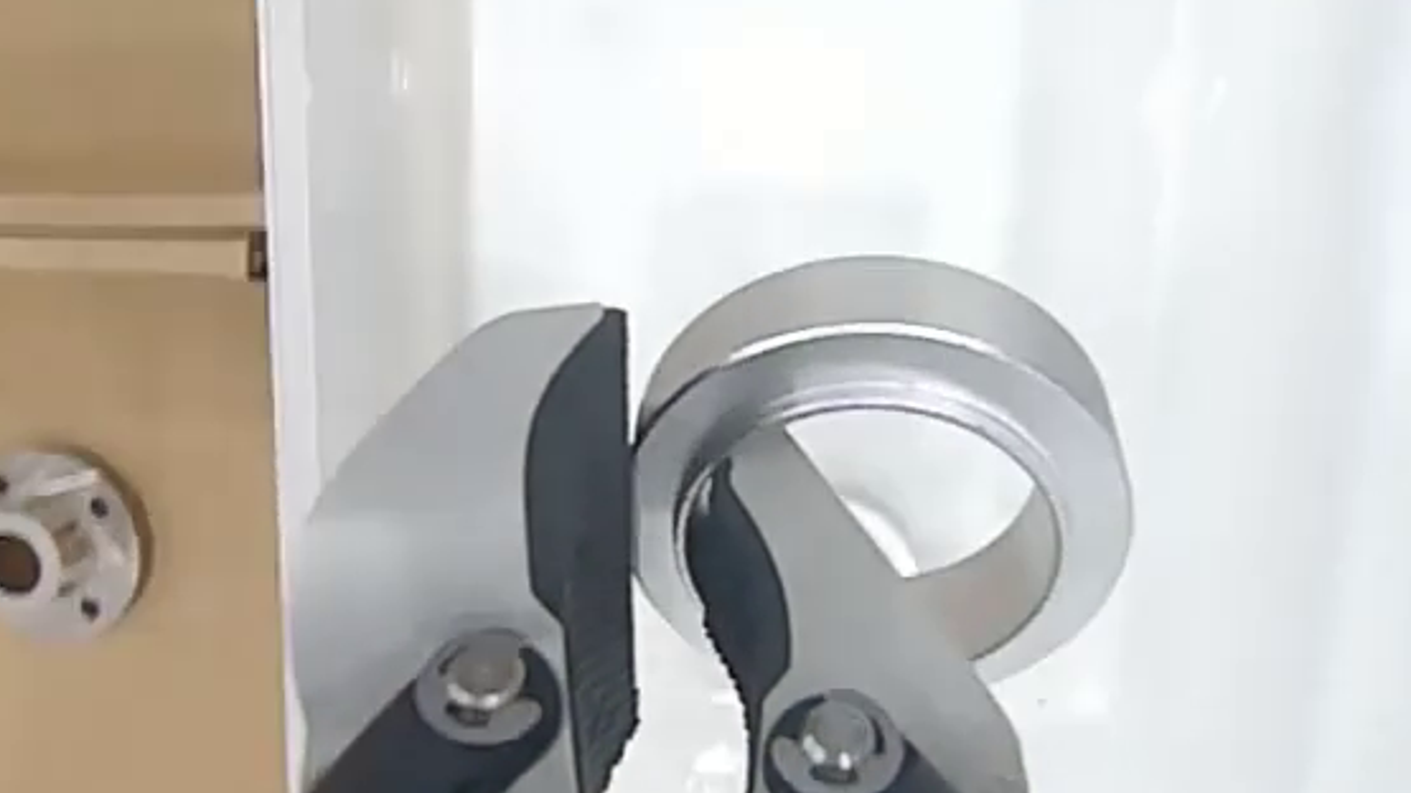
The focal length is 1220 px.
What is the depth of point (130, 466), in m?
0.334
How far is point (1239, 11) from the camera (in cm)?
28.3
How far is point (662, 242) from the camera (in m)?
0.307
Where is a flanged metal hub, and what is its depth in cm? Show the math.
Location: (47, 545)
Opposite edges: (52, 451), (52, 636)
Size in pixels = 636 − 451 = 185 px
Physical size ≈ 5.2 cm
Distance from the camera = focal length × physical size ÷ size in pixels = 1220 × 5.2 ÷ 185 = 34.3 cm
